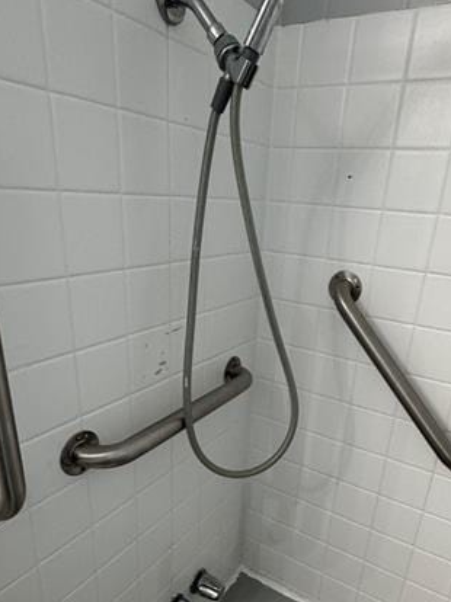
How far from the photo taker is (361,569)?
0.90 meters

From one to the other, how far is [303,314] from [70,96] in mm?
544

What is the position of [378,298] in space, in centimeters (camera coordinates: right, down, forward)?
(28, 0, 82)

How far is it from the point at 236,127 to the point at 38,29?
0.25 meters

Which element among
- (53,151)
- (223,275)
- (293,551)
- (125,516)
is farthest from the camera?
(293,551)

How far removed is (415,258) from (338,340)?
21cm

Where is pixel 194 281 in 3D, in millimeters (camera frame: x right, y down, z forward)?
(-44, -20, 682)

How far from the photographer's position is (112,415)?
2.13 feet

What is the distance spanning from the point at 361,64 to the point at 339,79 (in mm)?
39

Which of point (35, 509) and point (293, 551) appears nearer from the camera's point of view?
point (35, 509)

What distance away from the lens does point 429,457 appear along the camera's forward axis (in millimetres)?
798

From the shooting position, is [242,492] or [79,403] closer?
[79,403]

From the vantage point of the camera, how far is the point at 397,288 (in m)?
0.80

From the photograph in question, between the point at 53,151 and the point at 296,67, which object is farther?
the point at 296,67

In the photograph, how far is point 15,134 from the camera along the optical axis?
1.65 feet

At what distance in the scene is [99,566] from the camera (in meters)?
0.66

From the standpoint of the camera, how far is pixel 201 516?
2.95 ft

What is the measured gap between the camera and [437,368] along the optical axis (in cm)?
77

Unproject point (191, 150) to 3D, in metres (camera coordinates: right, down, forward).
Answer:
(-0.05, -0.21, 0.73)

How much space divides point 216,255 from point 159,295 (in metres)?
0.16

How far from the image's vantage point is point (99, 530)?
2.12ft

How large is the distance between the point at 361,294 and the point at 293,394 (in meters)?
0.23

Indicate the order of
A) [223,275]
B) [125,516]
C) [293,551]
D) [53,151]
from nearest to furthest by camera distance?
1. [53,151]
2. [125,516]
3. [223,275]
4. [293,551]
